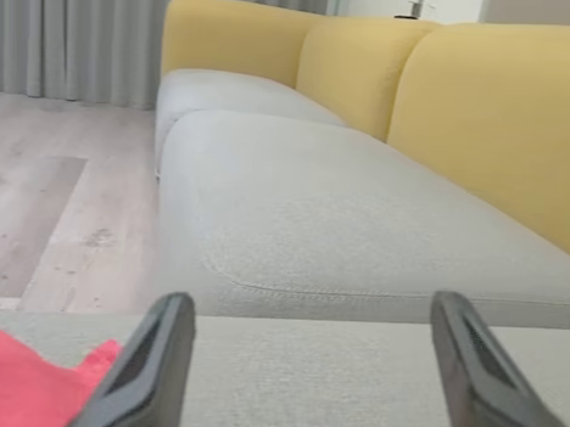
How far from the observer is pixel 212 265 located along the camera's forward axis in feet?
2.126

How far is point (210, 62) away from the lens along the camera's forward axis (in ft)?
9.216

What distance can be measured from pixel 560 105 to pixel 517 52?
0.216m

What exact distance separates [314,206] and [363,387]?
0.452 m

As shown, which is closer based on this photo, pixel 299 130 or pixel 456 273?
pixel 456 273

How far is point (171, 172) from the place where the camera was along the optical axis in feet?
3.766

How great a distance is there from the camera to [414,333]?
0.446m

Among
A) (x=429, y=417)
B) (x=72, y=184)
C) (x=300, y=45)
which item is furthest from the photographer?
(x=300, y=45)

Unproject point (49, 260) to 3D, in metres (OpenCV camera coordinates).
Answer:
(-0.539, 0.112, 1.382)

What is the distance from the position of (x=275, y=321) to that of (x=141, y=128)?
2.682 m

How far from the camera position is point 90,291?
1265mm

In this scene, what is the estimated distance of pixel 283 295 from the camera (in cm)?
60.6

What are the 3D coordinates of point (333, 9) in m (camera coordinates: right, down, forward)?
(0.282, -1.165, 3.510)

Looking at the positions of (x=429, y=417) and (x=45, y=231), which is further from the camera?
(x=45, y=231)

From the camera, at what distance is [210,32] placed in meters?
2.778

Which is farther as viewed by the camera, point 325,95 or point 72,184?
point 325,95

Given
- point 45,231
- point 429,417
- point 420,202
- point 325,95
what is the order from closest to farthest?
point 429,417 → point 420,202 → point 45,231 → point 325,95

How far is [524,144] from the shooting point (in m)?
1.063

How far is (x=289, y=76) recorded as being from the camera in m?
2.823

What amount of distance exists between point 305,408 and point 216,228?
420 mm

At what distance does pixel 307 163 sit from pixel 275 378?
702mm

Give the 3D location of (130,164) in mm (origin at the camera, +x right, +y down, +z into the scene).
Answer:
(-578, -179, 2303)

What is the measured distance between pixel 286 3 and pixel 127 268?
2.630m
